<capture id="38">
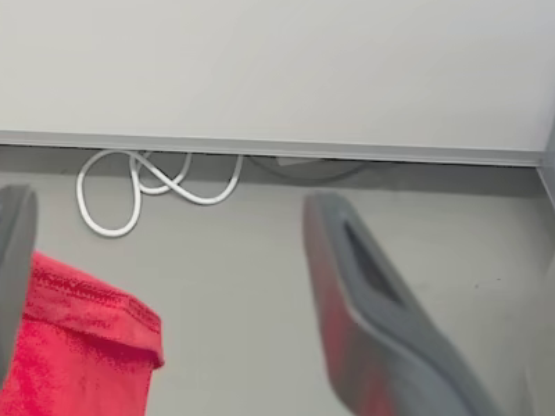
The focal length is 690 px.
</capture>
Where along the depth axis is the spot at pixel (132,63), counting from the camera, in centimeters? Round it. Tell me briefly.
Looks like 69 cm.
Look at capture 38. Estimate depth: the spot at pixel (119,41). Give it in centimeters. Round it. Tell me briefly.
Roughly 68 cm from the viewpoint.
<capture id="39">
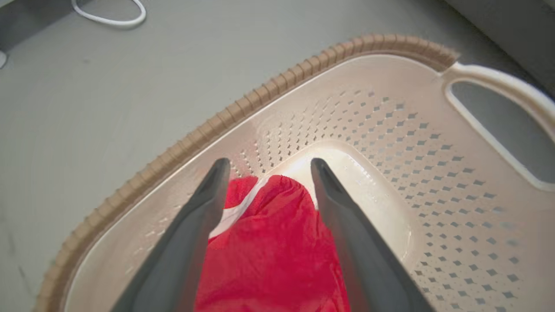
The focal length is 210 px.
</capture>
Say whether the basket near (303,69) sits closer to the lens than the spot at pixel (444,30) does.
yes
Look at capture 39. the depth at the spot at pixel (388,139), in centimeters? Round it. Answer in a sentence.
The depth is 22 cm.
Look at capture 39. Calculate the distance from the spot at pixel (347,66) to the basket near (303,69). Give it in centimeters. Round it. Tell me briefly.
Just about 4 cm.
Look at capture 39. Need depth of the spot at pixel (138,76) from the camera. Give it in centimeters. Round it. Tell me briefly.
Roughly 31 cm.
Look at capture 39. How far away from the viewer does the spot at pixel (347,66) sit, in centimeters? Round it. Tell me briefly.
16 cm from the camera.
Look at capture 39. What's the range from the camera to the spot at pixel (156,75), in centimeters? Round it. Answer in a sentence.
I'd estimate 31 cm.
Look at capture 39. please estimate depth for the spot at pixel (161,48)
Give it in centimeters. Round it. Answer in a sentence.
It's roughly 32 cm from the lens.
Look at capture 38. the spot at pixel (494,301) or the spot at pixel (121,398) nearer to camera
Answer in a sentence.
The nearer one is the spot at pixel (121,398).
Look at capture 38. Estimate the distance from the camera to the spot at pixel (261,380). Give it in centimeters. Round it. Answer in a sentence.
Its depth is about 63 cm.
